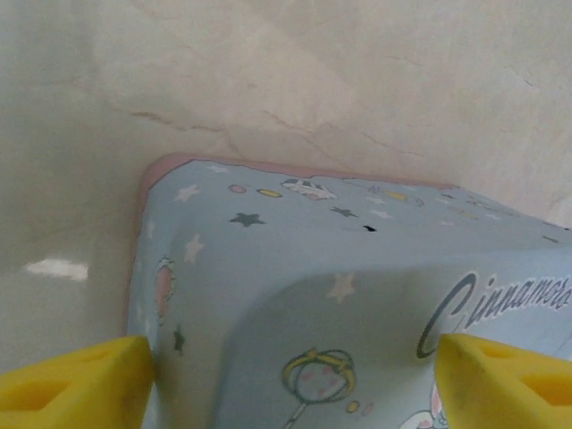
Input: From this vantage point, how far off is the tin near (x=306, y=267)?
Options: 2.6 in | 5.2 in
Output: 2.6 in
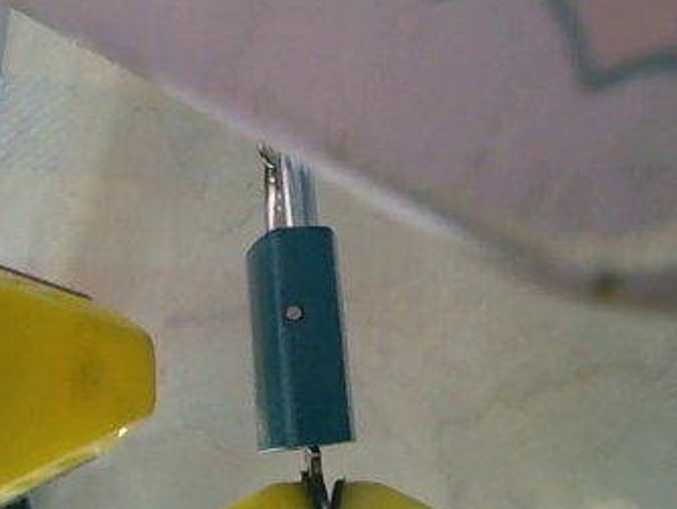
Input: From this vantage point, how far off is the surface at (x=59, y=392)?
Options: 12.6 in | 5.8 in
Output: 5.8 in
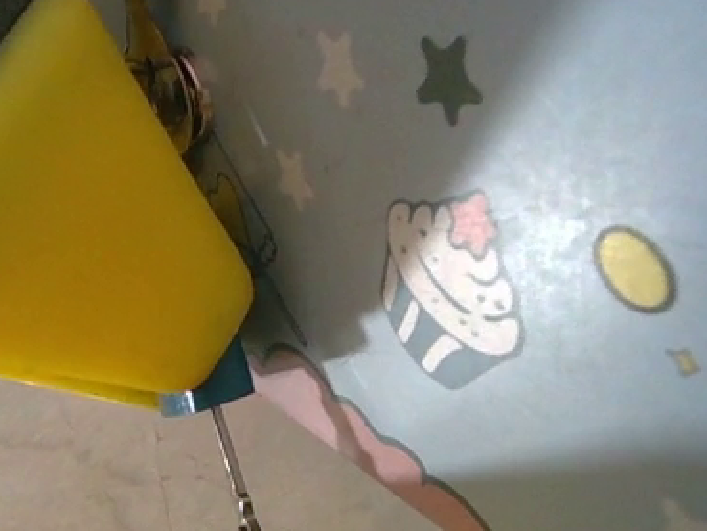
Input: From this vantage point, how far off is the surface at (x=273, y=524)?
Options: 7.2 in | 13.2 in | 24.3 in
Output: 7.2 in
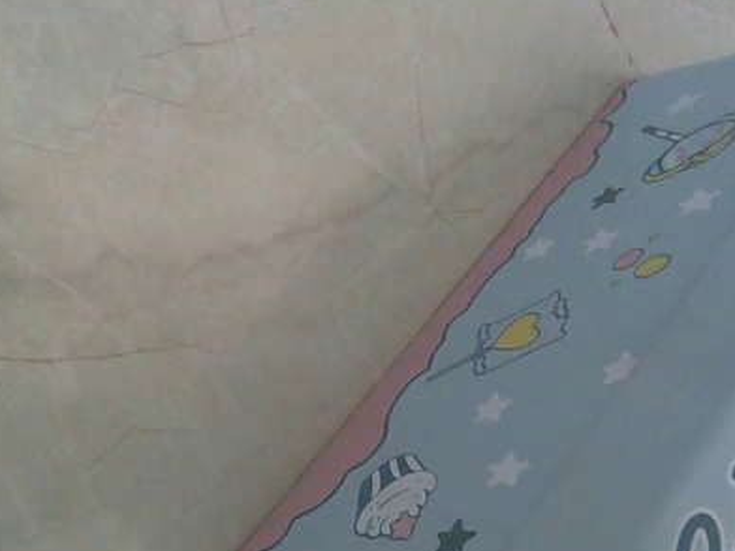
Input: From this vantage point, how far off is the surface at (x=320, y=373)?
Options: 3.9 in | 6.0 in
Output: 6.0 in
